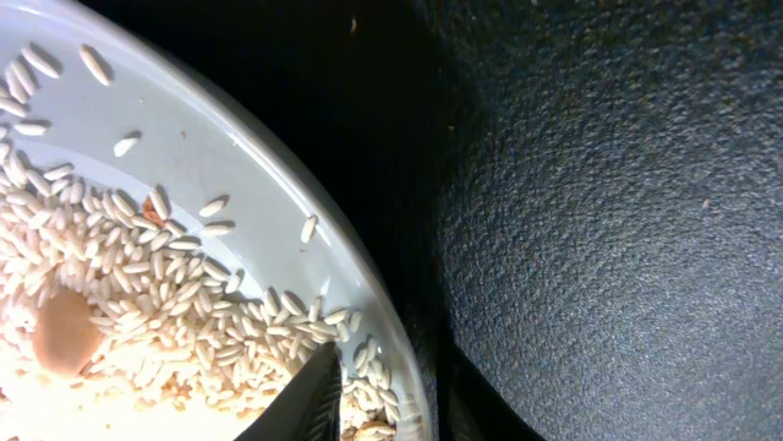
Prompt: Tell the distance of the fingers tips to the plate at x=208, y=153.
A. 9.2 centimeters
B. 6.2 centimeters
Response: B.

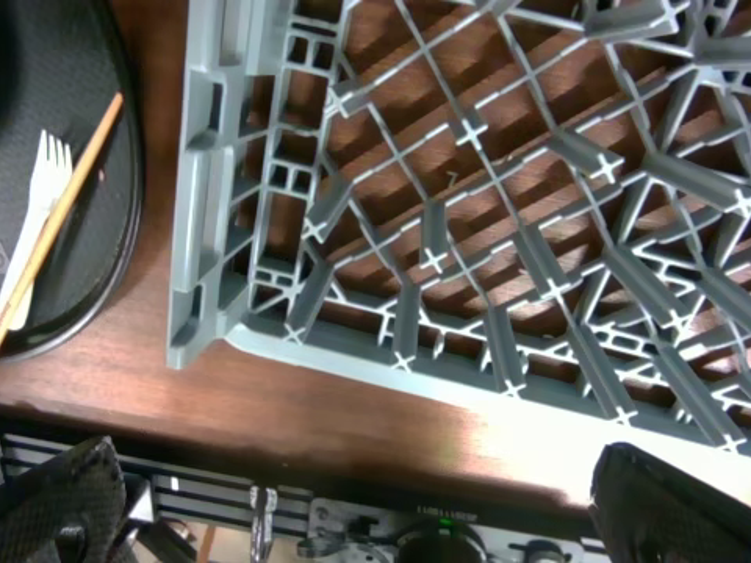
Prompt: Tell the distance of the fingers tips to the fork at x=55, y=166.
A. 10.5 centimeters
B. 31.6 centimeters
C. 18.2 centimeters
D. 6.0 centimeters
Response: B.

